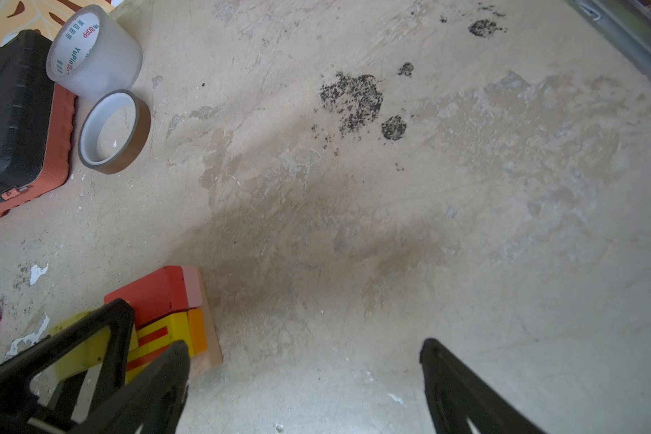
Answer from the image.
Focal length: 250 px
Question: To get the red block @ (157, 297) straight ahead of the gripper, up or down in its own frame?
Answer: down

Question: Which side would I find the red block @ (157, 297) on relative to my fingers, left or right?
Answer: left

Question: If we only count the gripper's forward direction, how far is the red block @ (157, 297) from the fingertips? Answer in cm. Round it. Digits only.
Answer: 6

